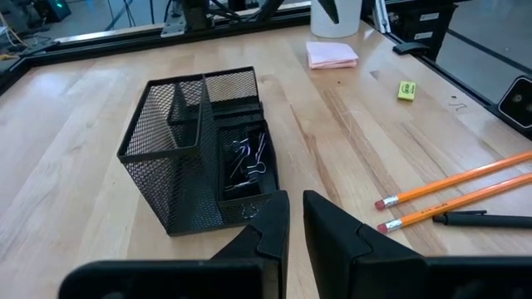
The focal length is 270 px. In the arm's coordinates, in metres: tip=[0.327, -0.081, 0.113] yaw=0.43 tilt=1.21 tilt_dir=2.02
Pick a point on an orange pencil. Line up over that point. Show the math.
Orange pencil: pixel (457, 178)
Spot straight below the gripper: below the picture
Gap right in the picture ≈ 0.166 m
Gap up in the picture ≈ 0.107 m
Picture right, in the arm's axes = (cos(yaw), sin(yaw)) = (cos(0.43), sin(0.43)) = (0.909, 0.417)
Picture up, in the arm's axes = (-sin(yaw), cos(yaw)) = (-0.417, 0.909)
Move = gap right × picture right + gap up × picture up = 0.166 × (0.909, 0.417) + 0.107 × (-0.417, 0.909) = (0.106, 0.166) m
Target = tip + move = (0.327, -0.081) + (0.106, 0.166) = (0.433, 0.085) m
Length of the move = √(0.106² + 0.166²) = 0.197 m
Lined up before the move (within 0.02 m)? 0.197 ≥ 0.02, so no
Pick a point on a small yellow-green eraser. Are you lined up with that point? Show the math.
Small yellow-green eraser: pixel (407, 86)
Spot straight below the gripper: below the picture
Gap right in the picture ≈ 0.180 m
Gap up in the picture ≈ 0.273 m
Picture right, in the arm's axes = (cos(yaw), sin(yaw)) = (cos(0.43), sin(0.43)) = (0.909, 0.417)
Picture up, in the arm's axes = (-sin(yaw), cos(yaw)) = (-0.417, 0.909)
Move = gap right × picture right + gap up × picture up = 0.180 × (0.909, 0.417) + 0.273 × (-0.417, 0.909) = (0.050, 0.323) m
Target = tip + move = (0.327, -0.081) + (0.050, 0.323) = (0.377, 0.242) m
Length of the move = √(0.050² + 0.323²) = 0.327 m
Lined up (within 0.02 m)? 0.327 ≥ 0.02, so no
